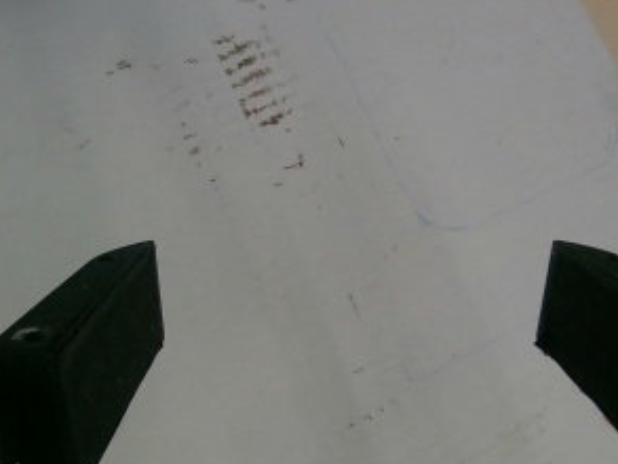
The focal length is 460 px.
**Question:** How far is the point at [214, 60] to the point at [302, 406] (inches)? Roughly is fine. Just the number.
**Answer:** 9

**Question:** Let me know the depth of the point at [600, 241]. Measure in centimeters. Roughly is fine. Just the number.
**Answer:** 32

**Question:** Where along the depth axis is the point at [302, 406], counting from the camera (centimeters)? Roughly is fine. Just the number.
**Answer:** 27

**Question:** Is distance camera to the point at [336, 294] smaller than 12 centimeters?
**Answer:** No.

